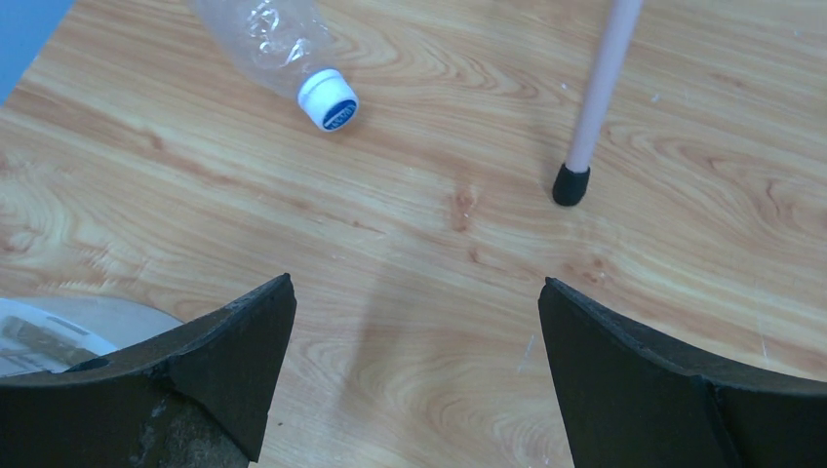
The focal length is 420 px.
**One statement says the bottle seen at column 271, row 34 is right of the image centre; another says it is left. Which should be rejected, the second or the first?
A. the first
B. the second**
A.

**To tow the bottle seen at column 271, row 34 toward the nearer side edge of the picture, do you pull it right?
A. yes
B. no**
B.

